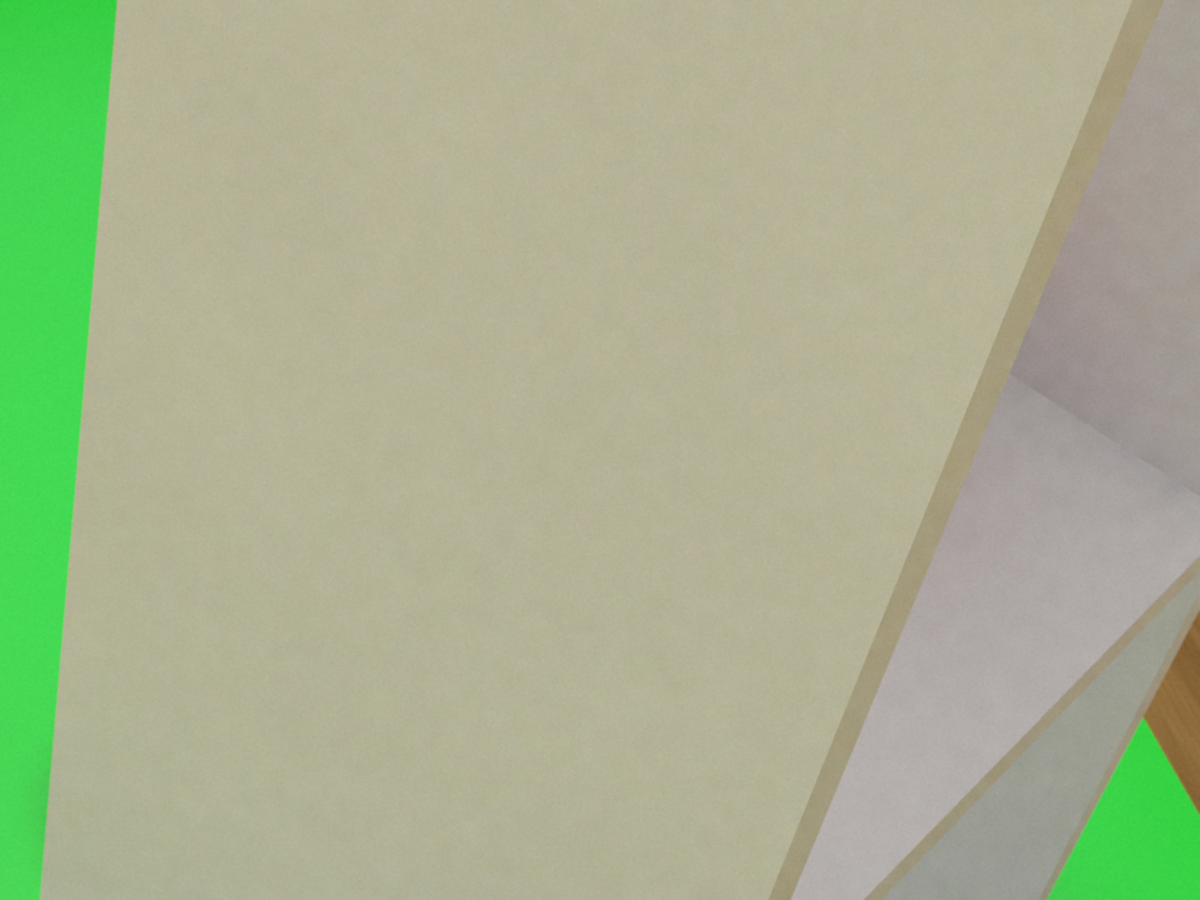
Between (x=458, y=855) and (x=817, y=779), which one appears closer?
(x=817, y=779)

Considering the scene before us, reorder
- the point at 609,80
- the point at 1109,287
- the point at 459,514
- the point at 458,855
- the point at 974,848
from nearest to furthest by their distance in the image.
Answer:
the point at 609,80
the point at 459,514
the point at 458,855
the point at 1109,287
the point at 974,848

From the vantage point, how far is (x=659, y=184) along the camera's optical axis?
37.8 centimetres

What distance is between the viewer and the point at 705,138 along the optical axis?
368 millimetres

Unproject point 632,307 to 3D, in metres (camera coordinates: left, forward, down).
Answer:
(-0.005, 0.393, -0.022)

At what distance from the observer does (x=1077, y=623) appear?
1.912ft

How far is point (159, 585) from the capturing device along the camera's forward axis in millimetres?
514

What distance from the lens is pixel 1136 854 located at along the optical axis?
901 mm

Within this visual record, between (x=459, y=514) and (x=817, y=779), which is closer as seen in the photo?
(x=817, y=779)

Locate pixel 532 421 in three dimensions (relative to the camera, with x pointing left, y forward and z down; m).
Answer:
(0.011, 0.420, -0.005)

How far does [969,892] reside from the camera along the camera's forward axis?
741mm

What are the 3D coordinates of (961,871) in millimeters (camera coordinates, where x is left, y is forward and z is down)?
(-105, 739, 123)

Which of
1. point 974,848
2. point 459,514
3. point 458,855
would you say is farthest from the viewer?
point 974,848

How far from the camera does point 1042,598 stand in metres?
0.587

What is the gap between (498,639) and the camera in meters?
0.452

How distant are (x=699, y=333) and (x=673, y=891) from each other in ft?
0.385

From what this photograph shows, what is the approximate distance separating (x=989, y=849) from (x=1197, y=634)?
0.487m

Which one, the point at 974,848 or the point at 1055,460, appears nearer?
the point at 1055,460

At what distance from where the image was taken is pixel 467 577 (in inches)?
17.70

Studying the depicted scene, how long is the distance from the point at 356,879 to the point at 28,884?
31.3 centimetres

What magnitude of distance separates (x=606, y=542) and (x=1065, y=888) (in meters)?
0.507

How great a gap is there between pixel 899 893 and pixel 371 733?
1.020 ft
